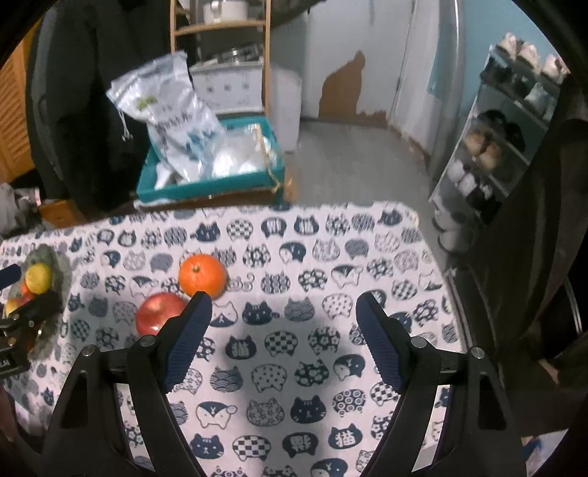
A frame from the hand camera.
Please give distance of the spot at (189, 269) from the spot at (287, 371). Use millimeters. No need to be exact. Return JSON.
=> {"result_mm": 173}
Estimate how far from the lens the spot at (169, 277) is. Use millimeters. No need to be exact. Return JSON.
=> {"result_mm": 306}
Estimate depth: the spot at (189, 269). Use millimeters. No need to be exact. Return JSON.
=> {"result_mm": 262}
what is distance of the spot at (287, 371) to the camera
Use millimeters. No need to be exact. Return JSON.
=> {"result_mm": 239}
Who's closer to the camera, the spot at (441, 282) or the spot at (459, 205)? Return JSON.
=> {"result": "spot at (441, 282)"}
